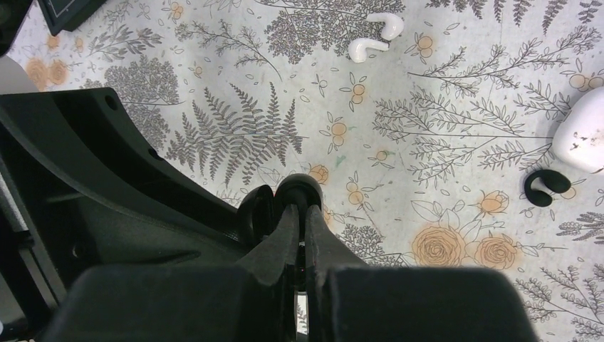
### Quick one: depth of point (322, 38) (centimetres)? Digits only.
26.5

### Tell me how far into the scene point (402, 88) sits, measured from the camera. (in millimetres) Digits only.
247

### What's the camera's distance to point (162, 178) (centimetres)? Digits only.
15.1

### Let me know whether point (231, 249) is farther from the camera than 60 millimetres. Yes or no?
yes

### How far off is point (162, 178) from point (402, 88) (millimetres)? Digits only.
190

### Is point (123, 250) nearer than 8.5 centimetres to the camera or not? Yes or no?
no

